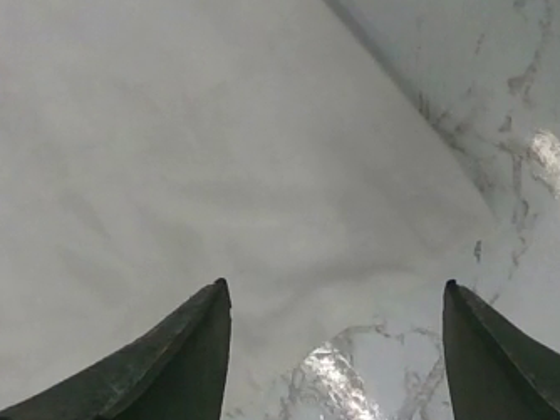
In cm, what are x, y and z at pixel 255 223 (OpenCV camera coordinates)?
(-0.7, 0.4, 21.7)

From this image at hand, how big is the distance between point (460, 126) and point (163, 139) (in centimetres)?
9.7

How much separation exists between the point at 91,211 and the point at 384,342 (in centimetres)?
11.0

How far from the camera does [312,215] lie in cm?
21.1

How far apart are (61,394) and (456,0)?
156mm

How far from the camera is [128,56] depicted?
221 millimetres

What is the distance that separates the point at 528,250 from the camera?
19.4 centimetres

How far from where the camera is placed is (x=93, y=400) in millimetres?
86

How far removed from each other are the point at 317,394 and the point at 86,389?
13.9cm

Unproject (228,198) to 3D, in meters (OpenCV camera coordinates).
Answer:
(-0.016, -0.004, 0.218)

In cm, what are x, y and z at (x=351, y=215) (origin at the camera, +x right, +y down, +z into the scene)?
(2.3, 0.2, 20.8)

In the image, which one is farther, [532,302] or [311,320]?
[311,320]

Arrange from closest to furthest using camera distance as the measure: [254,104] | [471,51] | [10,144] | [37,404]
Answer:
[37,404] < [471,51] < [254,104] < [10,144]

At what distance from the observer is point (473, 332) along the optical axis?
0.379 feet

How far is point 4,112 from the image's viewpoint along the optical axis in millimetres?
237

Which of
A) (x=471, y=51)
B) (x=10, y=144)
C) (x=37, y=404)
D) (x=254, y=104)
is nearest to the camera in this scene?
(x=37, y=404)

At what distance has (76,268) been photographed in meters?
0.237

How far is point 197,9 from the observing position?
0.213m

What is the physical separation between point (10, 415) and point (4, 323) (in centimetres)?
18.0

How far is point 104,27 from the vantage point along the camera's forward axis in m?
0.222

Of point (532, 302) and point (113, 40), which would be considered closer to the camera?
point (532, 302)

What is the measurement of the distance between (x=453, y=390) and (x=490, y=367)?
0.039 meters
